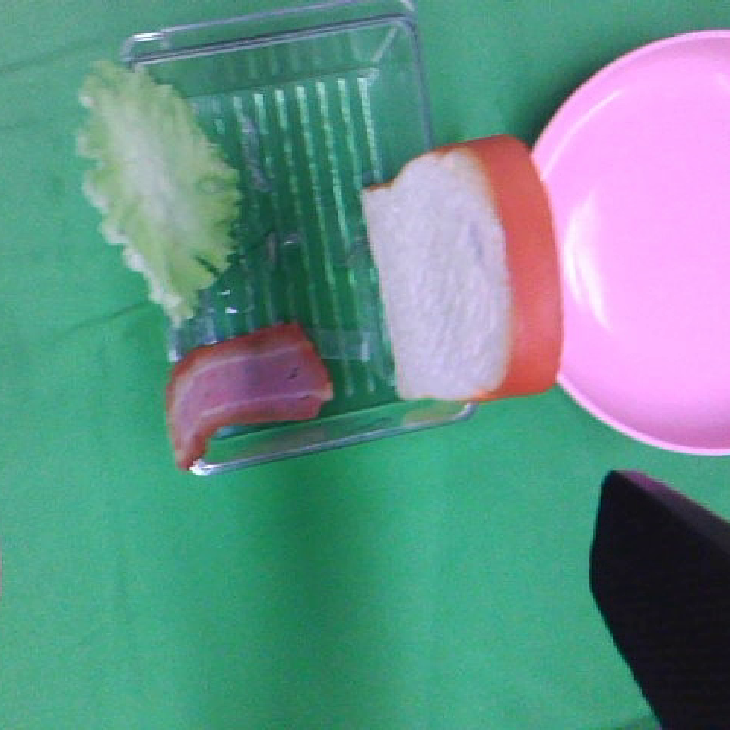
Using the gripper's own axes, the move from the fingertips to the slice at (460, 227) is 6.4 cm to the right, 1.0 cm up and 16.9 cm forward.
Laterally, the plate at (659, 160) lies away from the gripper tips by 19.3 cm to the right.
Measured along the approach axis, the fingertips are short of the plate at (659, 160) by 29.2 cm.
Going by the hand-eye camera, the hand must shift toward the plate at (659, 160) up.
